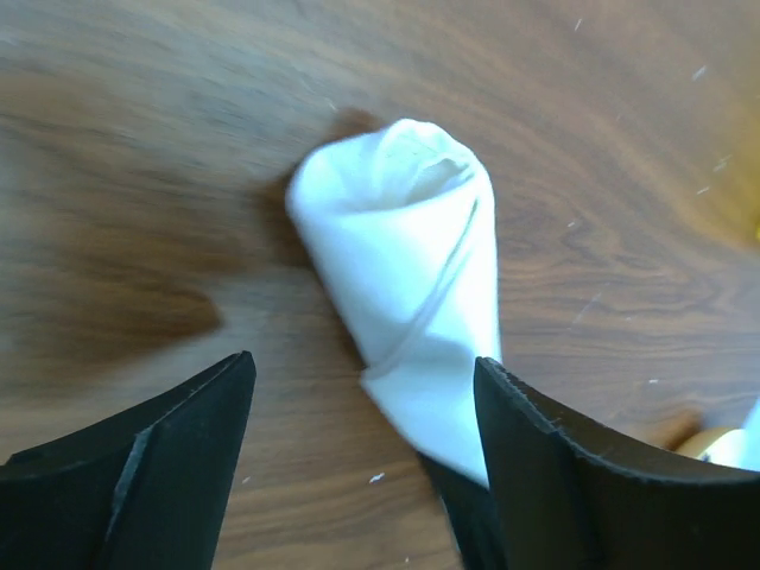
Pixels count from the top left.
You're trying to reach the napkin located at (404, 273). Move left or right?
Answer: Right.
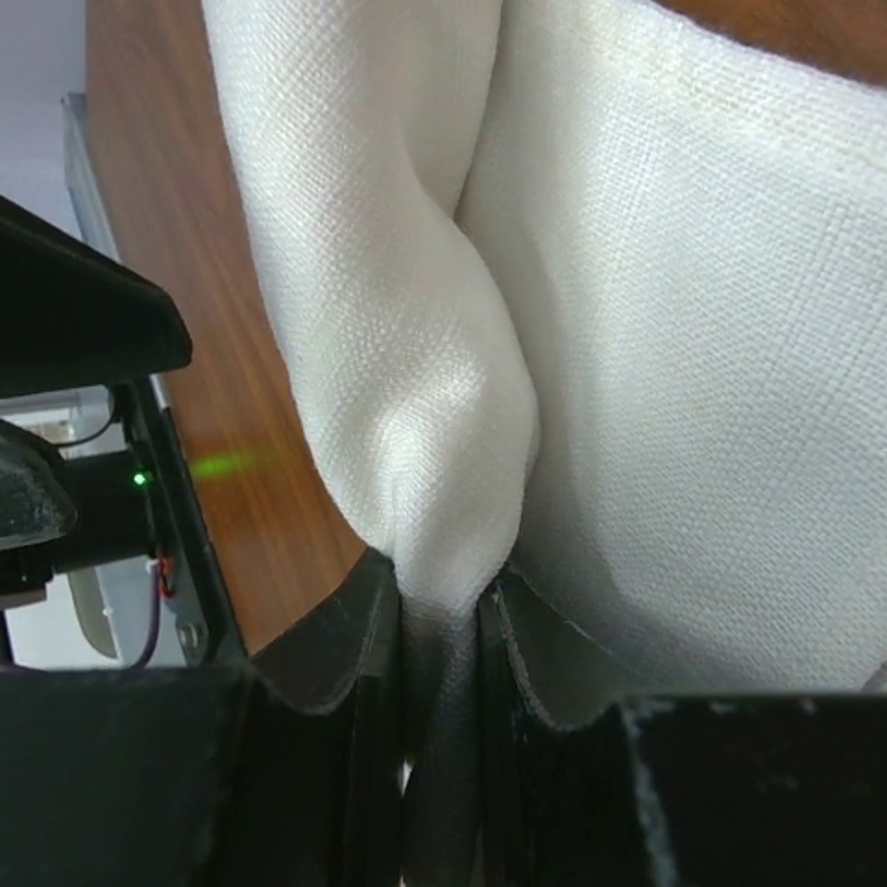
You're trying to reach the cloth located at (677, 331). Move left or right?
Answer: Right.
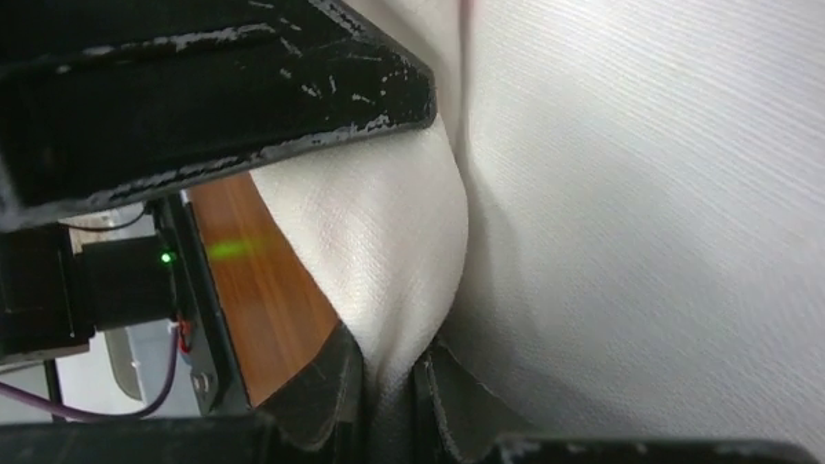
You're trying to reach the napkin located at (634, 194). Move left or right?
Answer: Right.
